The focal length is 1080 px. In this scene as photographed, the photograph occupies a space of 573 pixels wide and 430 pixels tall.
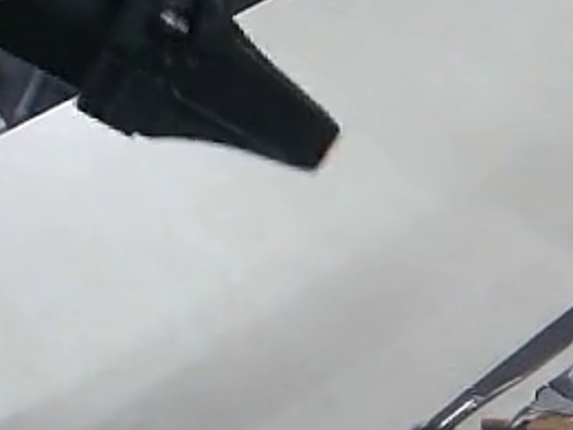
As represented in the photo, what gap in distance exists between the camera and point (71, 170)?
835 millimetres

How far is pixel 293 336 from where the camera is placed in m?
0.638

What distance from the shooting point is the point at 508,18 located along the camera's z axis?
83.0 cm

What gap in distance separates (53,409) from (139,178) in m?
0.206

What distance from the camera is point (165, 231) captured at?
74.7cm

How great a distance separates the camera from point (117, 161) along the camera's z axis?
0.826m

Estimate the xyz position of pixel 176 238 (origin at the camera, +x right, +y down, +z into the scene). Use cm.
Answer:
(-7.2, 1.6, 73.9)

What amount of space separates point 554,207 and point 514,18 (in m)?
0.227

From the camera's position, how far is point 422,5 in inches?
34.57

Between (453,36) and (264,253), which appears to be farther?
(453,36)

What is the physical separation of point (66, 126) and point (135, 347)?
27.1 centimetres

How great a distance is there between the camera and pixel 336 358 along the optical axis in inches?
24.17

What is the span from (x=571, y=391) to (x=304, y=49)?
1.383 ft

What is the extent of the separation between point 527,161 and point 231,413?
25.2 centimetres

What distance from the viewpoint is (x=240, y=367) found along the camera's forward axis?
0.632 metres

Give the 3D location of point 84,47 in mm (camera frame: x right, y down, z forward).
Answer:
(-70, -59, 399)

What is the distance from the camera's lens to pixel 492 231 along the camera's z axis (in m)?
0.654

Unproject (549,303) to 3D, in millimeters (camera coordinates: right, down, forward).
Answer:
(148, 50, 597)

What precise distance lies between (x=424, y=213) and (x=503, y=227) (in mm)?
55

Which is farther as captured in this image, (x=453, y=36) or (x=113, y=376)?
(x=453, y=36)
